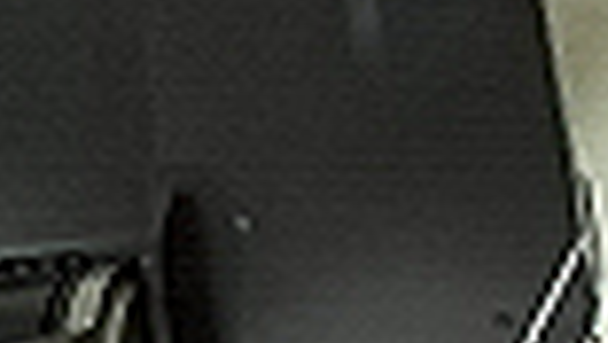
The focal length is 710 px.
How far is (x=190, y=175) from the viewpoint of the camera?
1.363ft

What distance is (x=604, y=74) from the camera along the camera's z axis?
0.67 meters

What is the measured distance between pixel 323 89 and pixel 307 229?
0.08m

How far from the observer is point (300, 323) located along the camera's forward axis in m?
0.40

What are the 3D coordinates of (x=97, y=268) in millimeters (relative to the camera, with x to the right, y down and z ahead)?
(-110, 52, 363)

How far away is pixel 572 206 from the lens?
1.310 ft

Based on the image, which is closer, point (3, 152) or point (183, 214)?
point (183, 214)

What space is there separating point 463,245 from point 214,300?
140 millimetres

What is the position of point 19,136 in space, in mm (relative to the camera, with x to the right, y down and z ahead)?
(-201, -26, 478)

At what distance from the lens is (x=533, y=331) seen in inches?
15.43

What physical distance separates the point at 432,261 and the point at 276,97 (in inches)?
5.02

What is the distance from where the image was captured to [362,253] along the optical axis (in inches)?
15.88

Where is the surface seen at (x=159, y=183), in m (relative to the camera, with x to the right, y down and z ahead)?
(-0.086, 0.007, 0.415)

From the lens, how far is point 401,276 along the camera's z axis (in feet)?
1.31

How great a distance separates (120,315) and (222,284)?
7.5 cm

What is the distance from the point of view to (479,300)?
396 millimetres

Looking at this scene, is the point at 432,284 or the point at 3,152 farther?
the point at 3,152

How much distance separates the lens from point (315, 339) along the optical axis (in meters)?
0.40

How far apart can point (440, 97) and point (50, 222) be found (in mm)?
259

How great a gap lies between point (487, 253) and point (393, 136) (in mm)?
80
